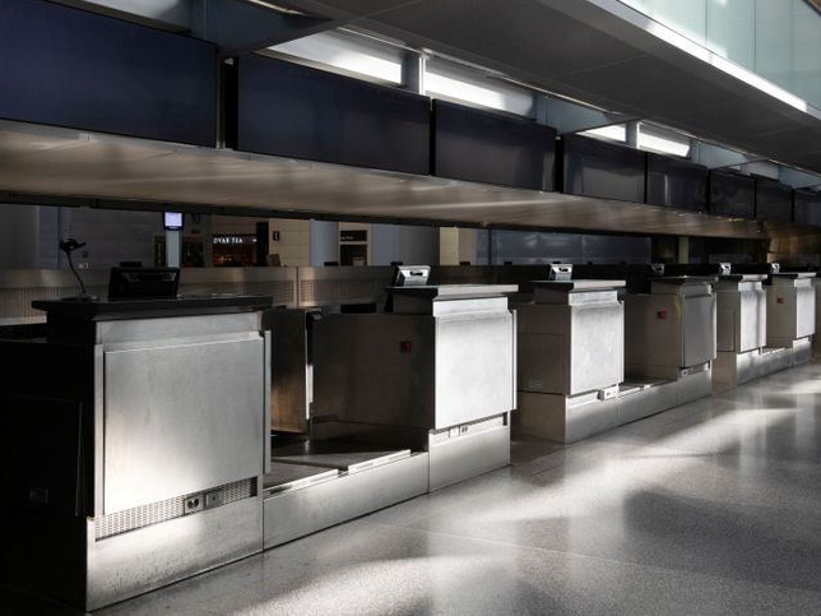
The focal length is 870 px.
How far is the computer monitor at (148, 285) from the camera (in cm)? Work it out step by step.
Edge pixels: (108, 283), (179, 283)
Physical size ≈ 35.7 cm
Size in pixels = 179 - 108 = 71 px
Distance = focal length × physical size / size in pixels = 870 × 35.7 / 71 = 437.5 cm
